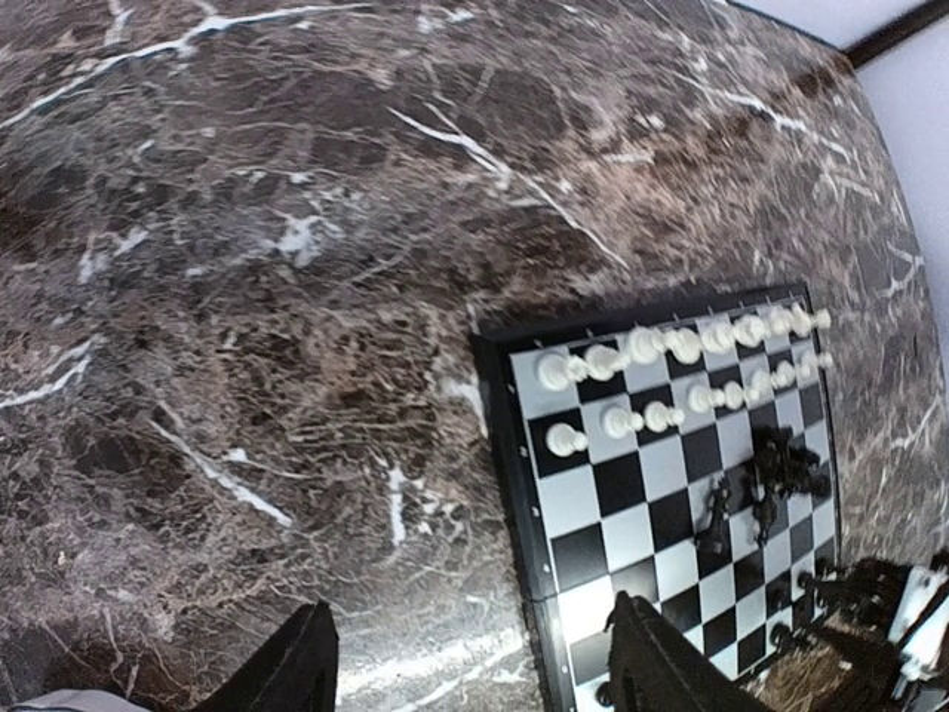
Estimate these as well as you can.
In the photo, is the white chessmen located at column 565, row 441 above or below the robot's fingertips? Above.
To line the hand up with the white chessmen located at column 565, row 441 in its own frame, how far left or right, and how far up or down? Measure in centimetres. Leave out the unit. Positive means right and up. [4.9, -5.3]
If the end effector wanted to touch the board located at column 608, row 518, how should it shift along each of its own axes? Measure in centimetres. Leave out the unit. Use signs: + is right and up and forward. [7.6, -9.7, 13.9]
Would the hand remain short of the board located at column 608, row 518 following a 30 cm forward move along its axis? No.
